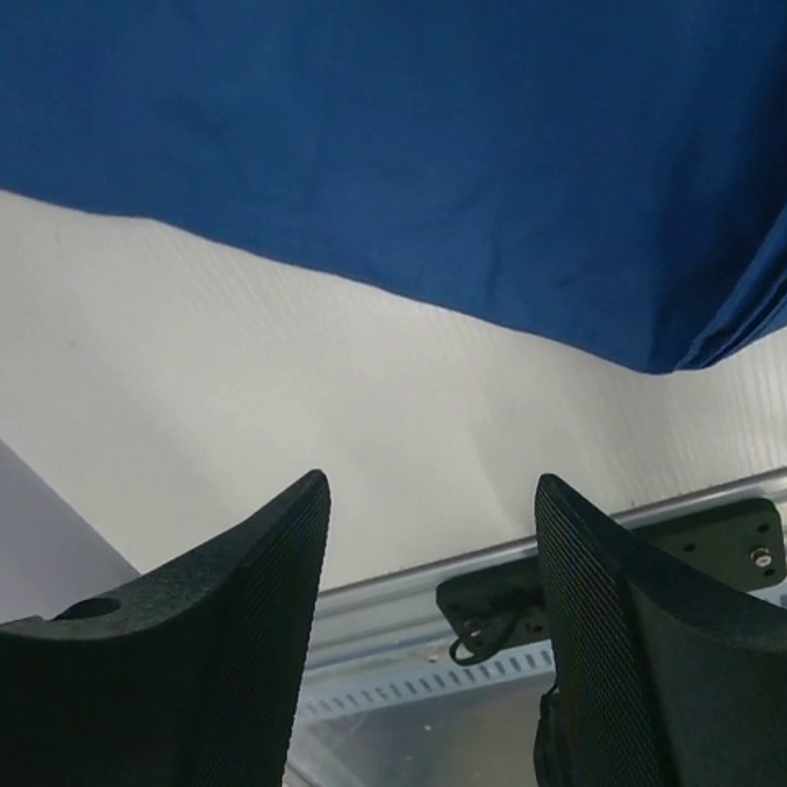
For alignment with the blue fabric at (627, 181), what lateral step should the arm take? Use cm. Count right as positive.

7.3

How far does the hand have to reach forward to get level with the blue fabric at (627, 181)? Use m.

0.139

